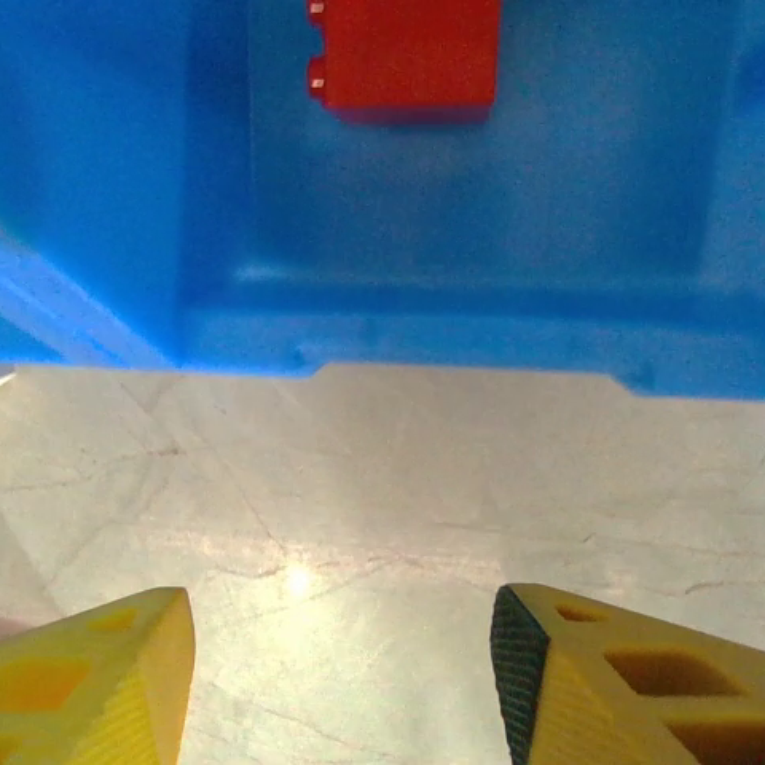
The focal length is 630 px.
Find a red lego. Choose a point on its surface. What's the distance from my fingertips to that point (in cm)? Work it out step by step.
Where the fingertips would meet: pixel (343, 620), depth ≈ 9.3 cm
Red lego: pixel (402, 59), depth ≈ 13.8 cm
Ahead = object depth − fingertip depth = 13.8 − 9.3 = 4.5 cm
Right of the fingertips ≈ 1.4 cm
Down from the fingertips ≈ -10.7 cm
Distance = √(ahead² + right² + down²) = √(4.5² + 1.4² + (-10.7)²) = 11.7 cm
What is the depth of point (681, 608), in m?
0.195
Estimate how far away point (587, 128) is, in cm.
16.3
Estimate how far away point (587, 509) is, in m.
0.193
